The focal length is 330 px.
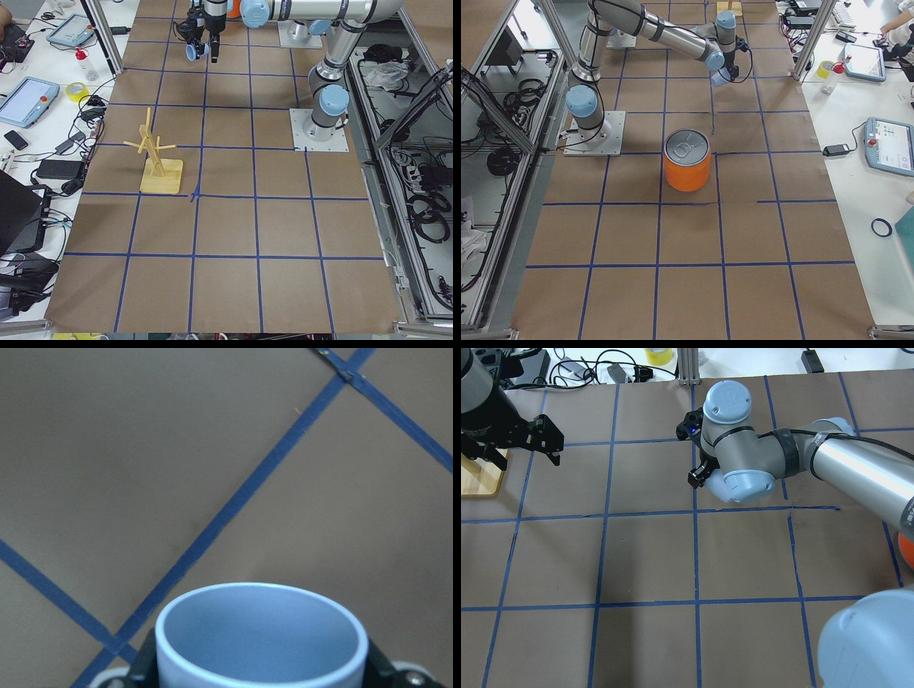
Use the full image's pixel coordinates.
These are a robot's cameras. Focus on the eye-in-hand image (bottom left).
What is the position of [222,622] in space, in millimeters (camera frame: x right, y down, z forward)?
(-3, 50, 160)

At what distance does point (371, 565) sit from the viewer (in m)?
0.223

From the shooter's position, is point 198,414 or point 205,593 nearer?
point 205,593

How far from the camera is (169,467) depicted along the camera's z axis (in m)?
0.217

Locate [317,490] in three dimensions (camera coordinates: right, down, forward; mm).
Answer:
(60, -19, 222)

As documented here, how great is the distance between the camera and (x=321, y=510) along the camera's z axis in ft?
0.729

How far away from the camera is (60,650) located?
0.209 meters

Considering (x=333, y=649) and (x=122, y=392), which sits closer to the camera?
(x=333, y=649)

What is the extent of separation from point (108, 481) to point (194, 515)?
0.060 meters

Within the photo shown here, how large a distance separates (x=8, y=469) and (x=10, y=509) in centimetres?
2.6

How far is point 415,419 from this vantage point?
0.228 m

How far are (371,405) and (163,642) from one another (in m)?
0.204

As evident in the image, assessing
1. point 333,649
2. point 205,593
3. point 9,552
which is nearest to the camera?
point 333,649

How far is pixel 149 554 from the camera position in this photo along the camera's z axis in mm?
214

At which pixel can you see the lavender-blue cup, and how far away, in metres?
(262, 635), 0.158 metres

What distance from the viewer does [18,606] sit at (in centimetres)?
20.8

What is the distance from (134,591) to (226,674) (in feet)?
0.281

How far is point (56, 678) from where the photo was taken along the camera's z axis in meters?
0.208
